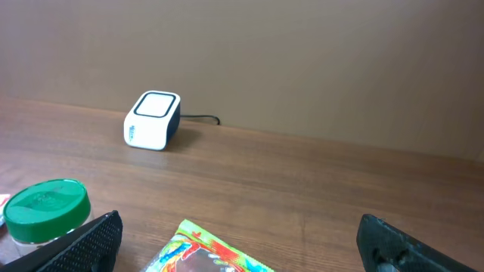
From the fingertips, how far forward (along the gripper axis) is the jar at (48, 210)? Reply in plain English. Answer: Along the gripper's pointing direction, the jar at (48, 210) lies ahead of the fingertips by 10.1 cm.
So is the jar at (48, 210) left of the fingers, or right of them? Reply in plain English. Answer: To bring the tool in line with the jar at (48, 210), nudge it left.
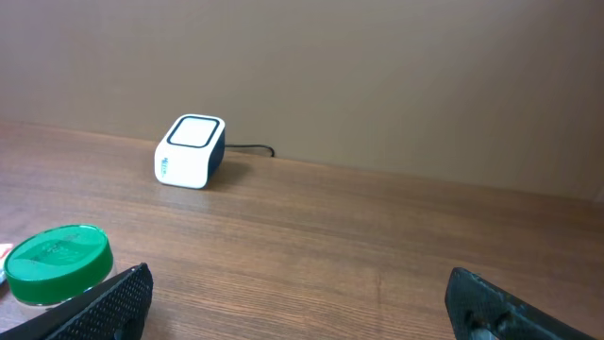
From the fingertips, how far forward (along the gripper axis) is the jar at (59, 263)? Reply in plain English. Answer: Along the gripper's pointing direction, the jar at (59, 263) lies ahead of the fingertips by 10.0 cm.
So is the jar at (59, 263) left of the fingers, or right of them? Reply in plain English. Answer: To bring the tool in line with the jar at (59, 263), nudge it left.
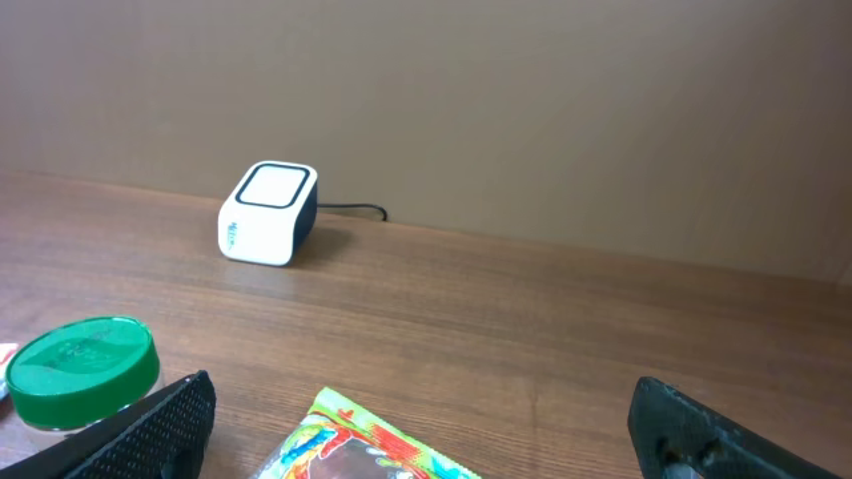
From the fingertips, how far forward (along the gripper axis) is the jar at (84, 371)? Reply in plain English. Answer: Along the gripper's pointing direction, the jar at (84, 371) lies ahead of the fingertips by 10.0 cm.
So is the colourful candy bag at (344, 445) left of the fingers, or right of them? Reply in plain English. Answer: To bring the tool in line with the colourful candy bag at (344, 445), nudge it left.
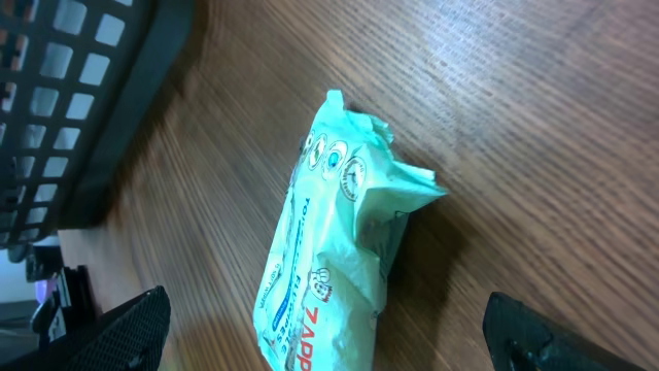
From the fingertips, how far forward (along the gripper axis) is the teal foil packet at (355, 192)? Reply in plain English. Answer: Along the gripper's pointing direction, the teal foil packet at (355, 192) lies ahead of the fingertips by 1.9 cm.
